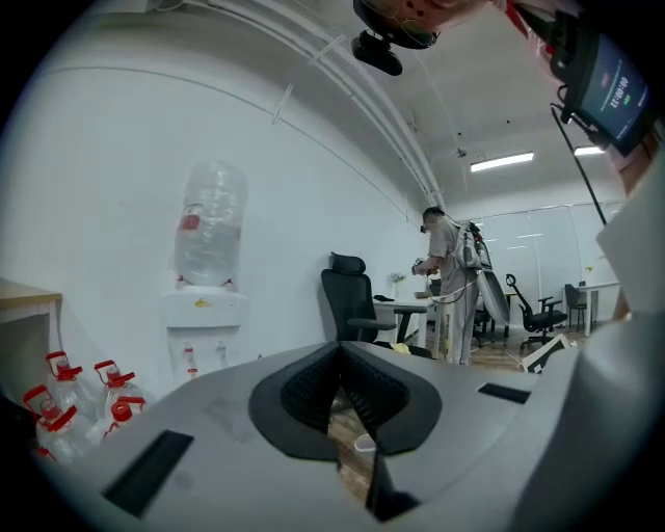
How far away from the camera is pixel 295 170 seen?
98.2 centimetres

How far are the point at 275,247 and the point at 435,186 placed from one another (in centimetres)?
299.2

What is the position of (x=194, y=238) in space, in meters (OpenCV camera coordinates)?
(-0.459, -0.090, 0.412)

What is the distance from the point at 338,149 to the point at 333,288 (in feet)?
4.443

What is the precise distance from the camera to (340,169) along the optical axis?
1.340 metres

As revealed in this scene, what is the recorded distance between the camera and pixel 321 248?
111.2cm

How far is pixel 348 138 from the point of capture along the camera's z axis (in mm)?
1524

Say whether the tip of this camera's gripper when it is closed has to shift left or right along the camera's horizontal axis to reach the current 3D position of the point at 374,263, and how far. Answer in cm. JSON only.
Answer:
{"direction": "right", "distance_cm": 40.8}

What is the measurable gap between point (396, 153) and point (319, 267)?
2.833 meters

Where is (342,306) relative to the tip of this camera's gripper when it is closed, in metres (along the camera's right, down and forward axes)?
(0.040, 0.204, 0.880)

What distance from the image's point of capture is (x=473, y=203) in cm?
272.7

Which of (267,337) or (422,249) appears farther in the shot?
(422,249)

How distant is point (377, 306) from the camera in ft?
4.240

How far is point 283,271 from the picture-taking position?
0.884m

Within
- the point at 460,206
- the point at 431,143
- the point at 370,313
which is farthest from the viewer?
the point at 460,206

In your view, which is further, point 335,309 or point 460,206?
point 460,206

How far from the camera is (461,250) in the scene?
3.165 ft

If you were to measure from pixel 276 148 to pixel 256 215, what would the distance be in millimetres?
529

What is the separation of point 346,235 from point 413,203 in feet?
8.456

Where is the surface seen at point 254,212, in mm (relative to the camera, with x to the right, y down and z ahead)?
(-438, -291, 775)

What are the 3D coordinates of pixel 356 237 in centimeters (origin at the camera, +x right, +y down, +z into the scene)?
(20.3, -26.4, 142.8)

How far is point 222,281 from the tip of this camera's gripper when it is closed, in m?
0.593

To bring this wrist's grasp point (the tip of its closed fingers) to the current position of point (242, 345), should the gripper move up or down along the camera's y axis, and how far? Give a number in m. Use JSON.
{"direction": "down", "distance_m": 0.223}

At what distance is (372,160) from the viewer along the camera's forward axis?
1.874m

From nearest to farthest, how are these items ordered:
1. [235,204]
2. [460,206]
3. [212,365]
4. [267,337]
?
1. [212,365]
2. [235,204]
3. [267,337]
4. [460,206]

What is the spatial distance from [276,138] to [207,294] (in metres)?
1.079
